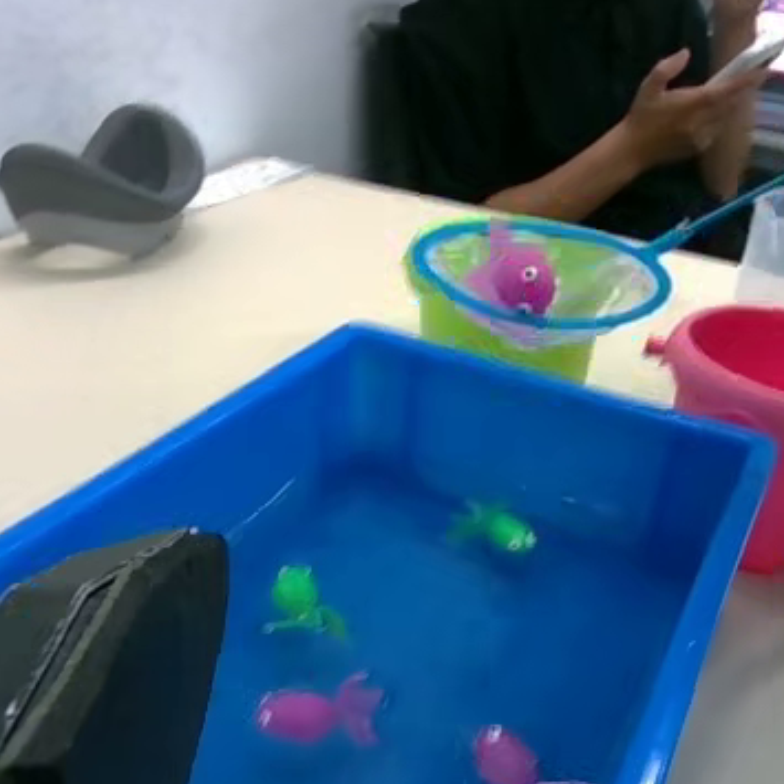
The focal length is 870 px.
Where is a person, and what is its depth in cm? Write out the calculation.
Location: (604, 93)
Opposite edges: (365, 110), (751, 110)
Size in the image = 751 - 365 = 386 px
Physical size ≈ 44.5 cm
Distance from the camera = focal length * physical size / size in the image = 870 * 44.5 / 386 = 100.3 cm
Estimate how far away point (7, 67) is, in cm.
60.2
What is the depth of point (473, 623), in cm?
30.4
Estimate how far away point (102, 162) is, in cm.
65.6
